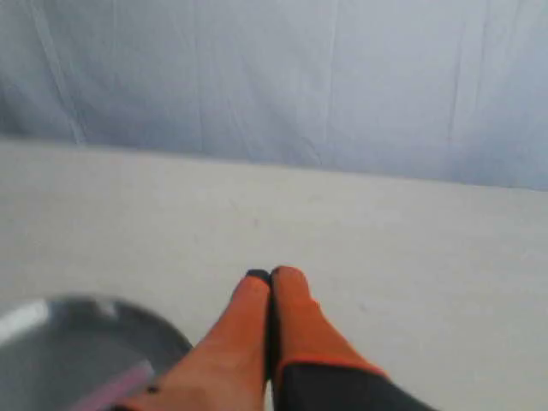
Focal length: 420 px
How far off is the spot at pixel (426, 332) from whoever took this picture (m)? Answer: 0.385
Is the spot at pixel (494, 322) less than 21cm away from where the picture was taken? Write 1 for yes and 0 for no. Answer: 0
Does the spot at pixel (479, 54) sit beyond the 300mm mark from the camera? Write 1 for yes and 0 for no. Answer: 1
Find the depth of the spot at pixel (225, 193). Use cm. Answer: 61.5
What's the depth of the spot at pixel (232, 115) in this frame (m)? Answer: 0.703
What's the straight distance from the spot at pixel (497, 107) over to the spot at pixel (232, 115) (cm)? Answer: 41.3
